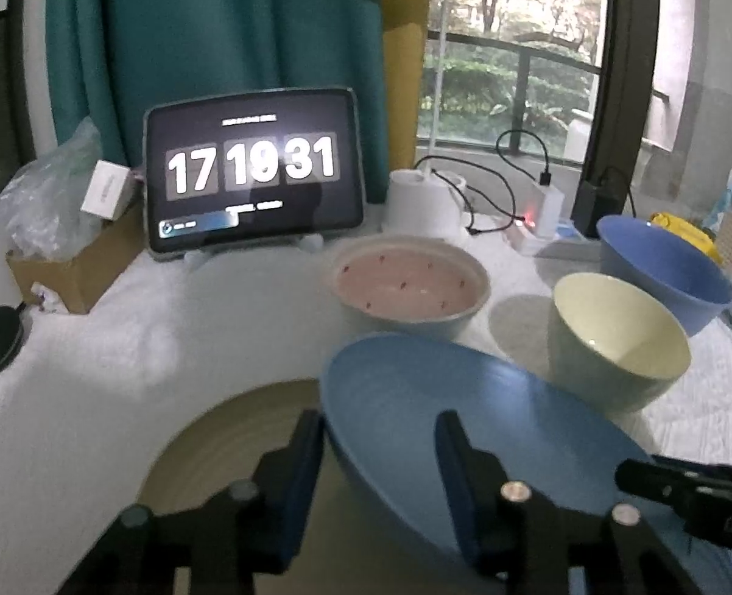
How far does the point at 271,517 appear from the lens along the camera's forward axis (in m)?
0.068

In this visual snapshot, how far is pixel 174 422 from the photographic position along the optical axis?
0.215 meters

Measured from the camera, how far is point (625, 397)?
18.9 cm

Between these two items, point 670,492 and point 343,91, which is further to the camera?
point 343,91

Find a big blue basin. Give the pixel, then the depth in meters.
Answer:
[666,271], 0.324 meters

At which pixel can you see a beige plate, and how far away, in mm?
[234, 460], 188 mm

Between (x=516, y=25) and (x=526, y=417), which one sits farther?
(x=516, y=25)

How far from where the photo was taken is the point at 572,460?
0.173 metres

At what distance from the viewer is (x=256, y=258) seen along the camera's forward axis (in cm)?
38.4

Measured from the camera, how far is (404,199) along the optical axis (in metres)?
0.408

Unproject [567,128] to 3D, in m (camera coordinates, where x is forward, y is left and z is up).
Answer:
(0.530, -0.343, 0.300)

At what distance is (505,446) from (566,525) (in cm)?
12.3

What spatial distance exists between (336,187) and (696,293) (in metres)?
0.422

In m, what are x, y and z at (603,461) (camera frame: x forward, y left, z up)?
(0.167, -0.137, -0.092)

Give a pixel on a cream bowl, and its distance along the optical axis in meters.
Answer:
(617,338), 0.265 meters

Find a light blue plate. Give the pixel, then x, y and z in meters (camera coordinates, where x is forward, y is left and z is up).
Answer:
(522, 433), at (0.189, -0.089, -0.076)

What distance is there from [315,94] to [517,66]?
0.338 meters

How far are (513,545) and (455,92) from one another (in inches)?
23.76

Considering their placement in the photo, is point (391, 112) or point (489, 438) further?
point (391, 112)

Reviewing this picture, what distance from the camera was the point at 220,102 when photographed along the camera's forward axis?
35.8cm

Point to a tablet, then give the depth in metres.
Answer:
(255,170), 0.379 metres

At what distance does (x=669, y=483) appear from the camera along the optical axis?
113 mm

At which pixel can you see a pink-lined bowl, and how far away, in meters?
[410,286], 0.325 meters
